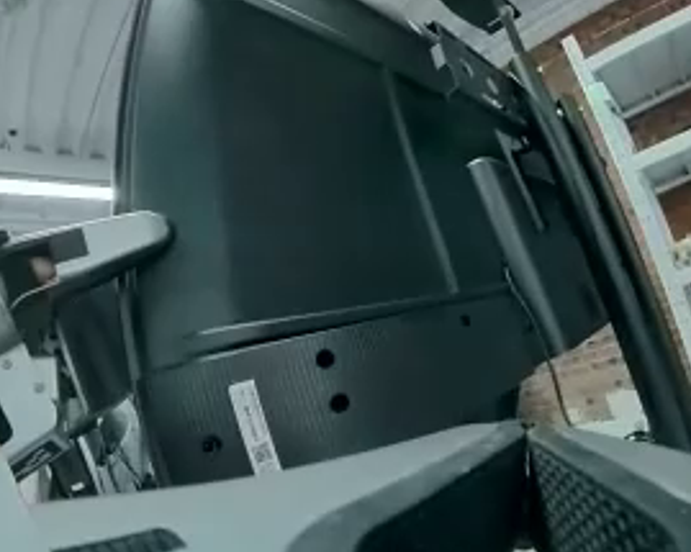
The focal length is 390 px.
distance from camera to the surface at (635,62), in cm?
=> It's 103.9 centimetres away.
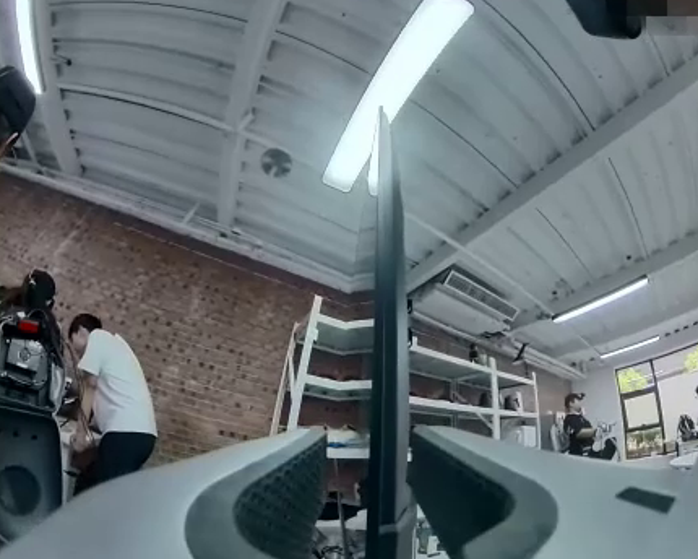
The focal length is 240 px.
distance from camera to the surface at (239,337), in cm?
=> It's 197.2 centimetres away.
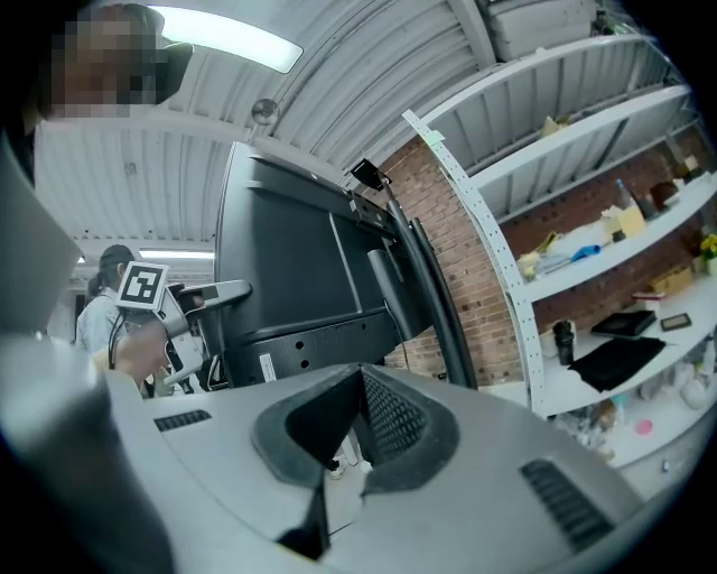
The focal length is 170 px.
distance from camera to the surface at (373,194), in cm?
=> It's 162.8 centimetres away.
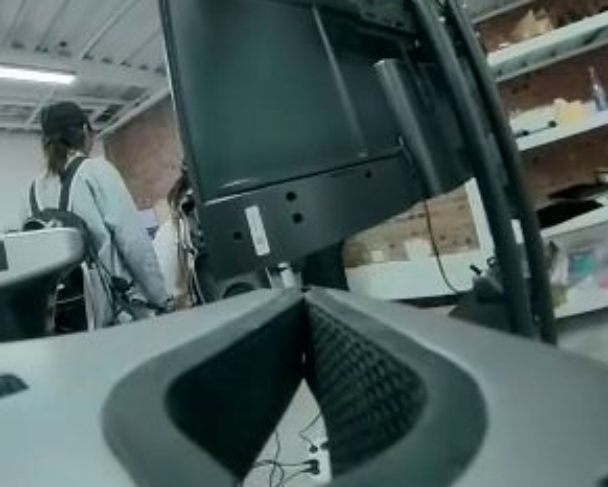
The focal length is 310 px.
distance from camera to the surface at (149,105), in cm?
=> It's 331.1 centimetres away.
